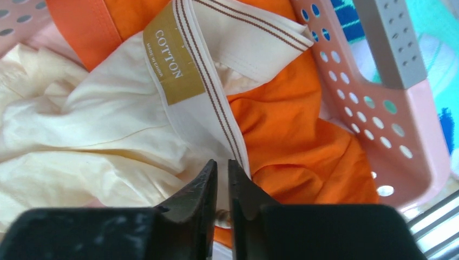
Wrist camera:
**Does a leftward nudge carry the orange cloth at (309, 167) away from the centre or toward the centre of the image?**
Toward the centre

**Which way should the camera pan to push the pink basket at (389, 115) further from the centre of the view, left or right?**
Left

